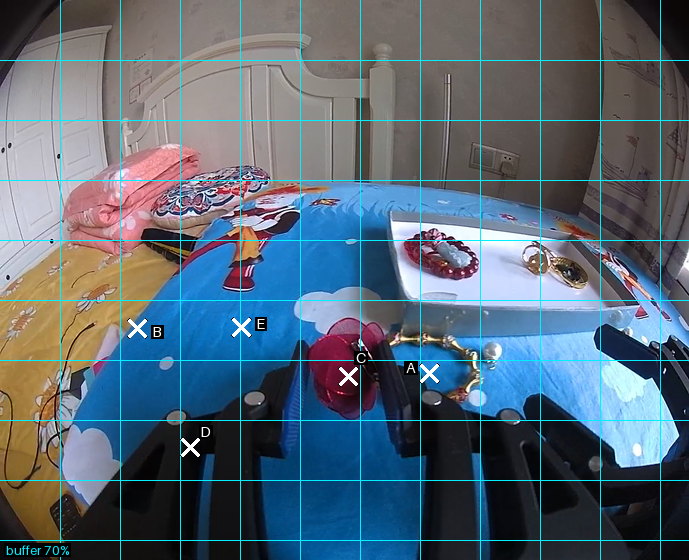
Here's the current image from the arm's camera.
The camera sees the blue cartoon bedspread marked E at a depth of 8 in.
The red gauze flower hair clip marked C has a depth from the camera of 4 in.
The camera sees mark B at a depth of 7 in.
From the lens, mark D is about 2 in away.
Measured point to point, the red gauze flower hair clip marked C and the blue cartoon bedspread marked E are 5 in apart.
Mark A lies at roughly 6 in from the camera.
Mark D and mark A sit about 6 in from each other.
